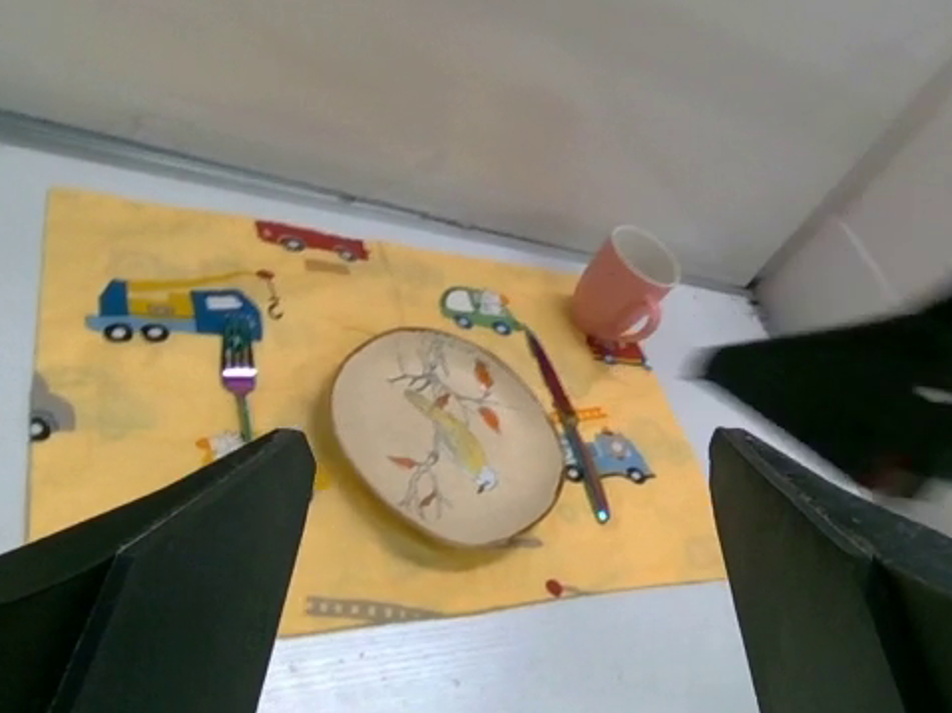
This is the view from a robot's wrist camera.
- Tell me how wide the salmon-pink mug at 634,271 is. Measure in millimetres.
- 83 mm
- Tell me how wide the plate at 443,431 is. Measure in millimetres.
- 194 mm
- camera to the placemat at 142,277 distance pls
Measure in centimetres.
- 56.7 cm
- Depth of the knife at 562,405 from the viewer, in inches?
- 28.4 in
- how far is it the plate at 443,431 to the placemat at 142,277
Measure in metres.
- 0.249 m
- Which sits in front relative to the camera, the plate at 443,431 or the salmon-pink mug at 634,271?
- the plate
